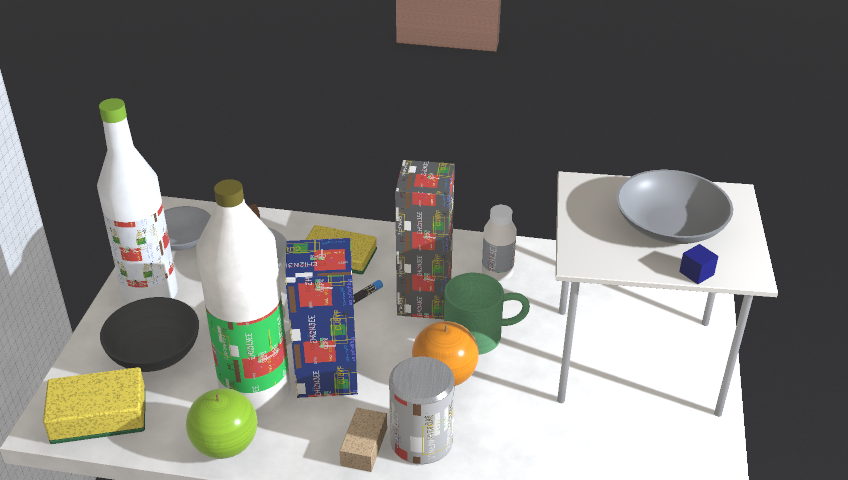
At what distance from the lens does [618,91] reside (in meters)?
3.25

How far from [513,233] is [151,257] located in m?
0.49

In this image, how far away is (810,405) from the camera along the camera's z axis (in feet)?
7.33

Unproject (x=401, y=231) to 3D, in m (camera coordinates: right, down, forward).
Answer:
(-0.029, -0.011, 1.344)

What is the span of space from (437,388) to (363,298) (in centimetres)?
30.8

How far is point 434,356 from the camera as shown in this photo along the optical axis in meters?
1.28

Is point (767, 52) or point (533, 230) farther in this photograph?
point (767, 52)

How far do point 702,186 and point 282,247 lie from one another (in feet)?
1.97

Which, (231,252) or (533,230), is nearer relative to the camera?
(231,252)

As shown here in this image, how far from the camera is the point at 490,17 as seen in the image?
3.37 meters

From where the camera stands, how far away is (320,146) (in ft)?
9.85

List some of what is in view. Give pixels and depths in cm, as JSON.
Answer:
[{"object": "box", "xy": [363, 439], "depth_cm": 122.7}]

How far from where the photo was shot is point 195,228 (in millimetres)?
1578

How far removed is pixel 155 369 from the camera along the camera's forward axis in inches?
51.96

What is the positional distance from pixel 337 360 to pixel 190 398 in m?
0.20

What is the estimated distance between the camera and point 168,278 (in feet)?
4.71

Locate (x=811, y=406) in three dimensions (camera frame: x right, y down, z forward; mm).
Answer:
(818, 351, 2231)

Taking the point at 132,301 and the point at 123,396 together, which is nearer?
the point at 123,396
